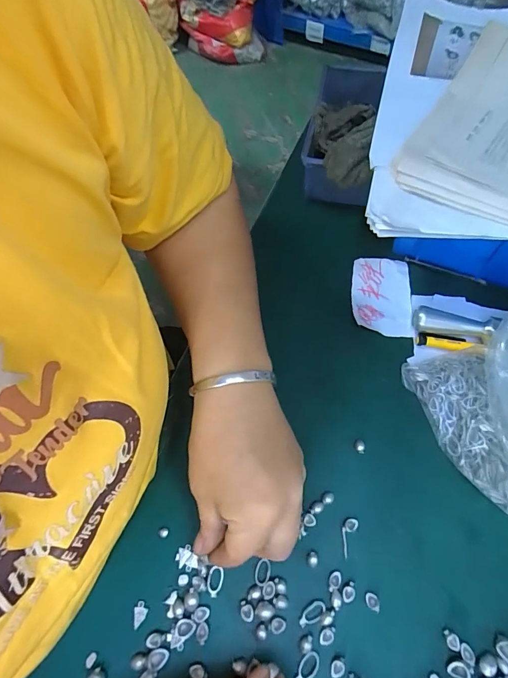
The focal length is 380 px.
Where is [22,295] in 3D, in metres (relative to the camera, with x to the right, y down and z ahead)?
(-0.078, -0.016, 0.138)

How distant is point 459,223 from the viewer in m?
0.238

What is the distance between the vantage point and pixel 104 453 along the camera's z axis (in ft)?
0.621

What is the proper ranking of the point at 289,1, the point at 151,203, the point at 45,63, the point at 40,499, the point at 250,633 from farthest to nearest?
the point at 289,1, the point at 250,633, the point at 151,203, the point at 40,499, the point at 45,63

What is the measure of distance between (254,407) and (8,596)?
137 mm

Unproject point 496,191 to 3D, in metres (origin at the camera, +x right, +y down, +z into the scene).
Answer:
(0.164, -0.100, 0.236)

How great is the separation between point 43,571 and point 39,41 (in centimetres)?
21.6

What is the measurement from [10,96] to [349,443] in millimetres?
267

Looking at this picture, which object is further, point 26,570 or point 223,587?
point 223,587

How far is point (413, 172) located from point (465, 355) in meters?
0.148

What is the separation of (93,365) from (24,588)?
0.350 ft

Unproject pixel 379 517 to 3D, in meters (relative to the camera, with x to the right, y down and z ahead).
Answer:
(0.090, 0.124, 0.264)

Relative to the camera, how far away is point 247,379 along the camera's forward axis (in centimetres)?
23.3

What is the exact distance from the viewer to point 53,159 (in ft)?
0.451

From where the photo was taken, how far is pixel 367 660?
0.235 meters

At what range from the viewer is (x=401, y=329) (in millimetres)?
313

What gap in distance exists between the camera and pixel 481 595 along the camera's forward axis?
0.792 ft

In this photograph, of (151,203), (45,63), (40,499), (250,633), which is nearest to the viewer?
(45,63)

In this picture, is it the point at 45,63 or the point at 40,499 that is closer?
the point at 45,63

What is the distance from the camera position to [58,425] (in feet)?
0.555

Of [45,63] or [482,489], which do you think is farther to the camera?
[482,489]

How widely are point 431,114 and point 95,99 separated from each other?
0.839ft

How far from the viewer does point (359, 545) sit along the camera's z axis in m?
0.259
